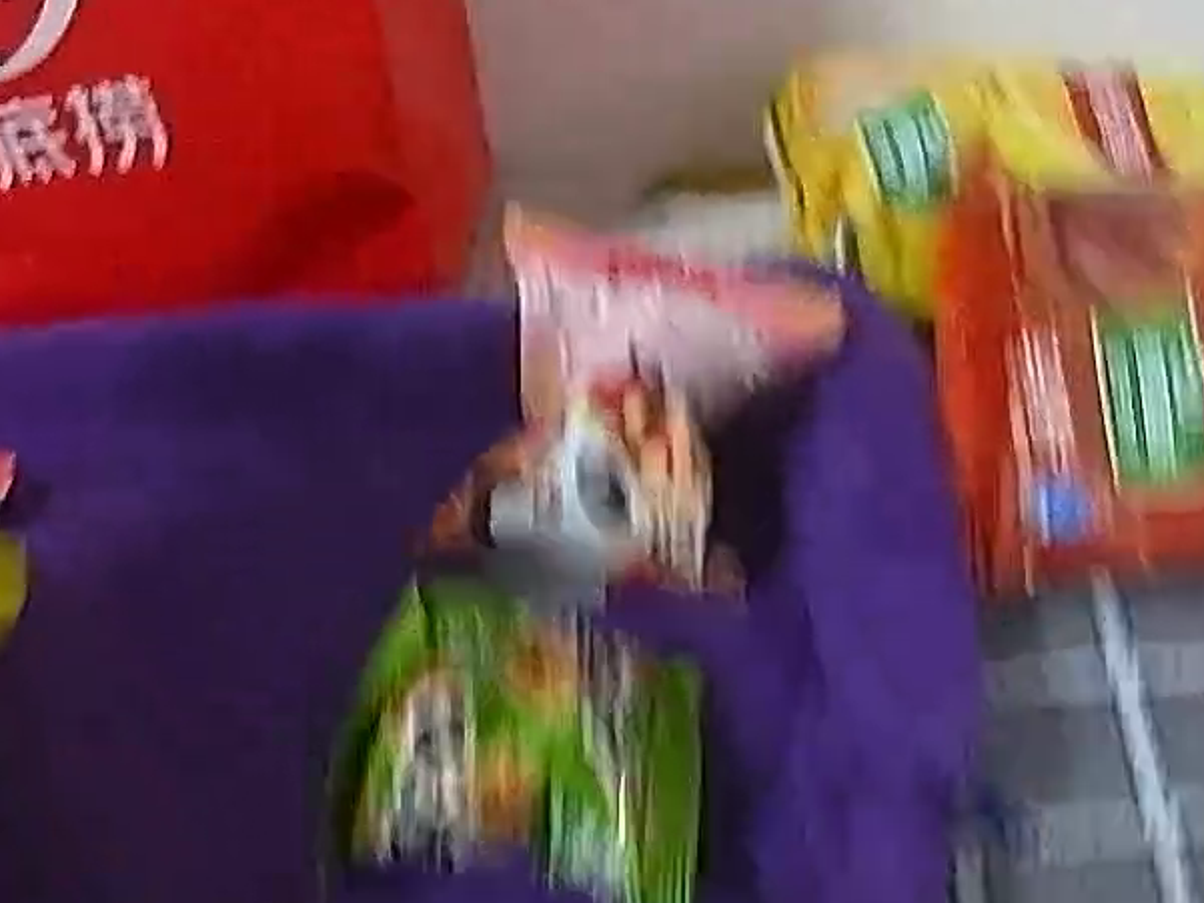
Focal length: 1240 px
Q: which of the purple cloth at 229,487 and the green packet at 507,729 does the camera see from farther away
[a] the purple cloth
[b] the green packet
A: [a]
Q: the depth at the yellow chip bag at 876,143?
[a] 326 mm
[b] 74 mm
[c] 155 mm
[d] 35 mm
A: [a]
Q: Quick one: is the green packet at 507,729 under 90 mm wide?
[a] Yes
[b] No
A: [a]
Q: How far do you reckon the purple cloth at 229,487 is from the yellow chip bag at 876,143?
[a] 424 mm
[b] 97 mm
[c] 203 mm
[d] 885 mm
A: [c]
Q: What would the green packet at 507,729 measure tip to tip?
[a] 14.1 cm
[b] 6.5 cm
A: [b]
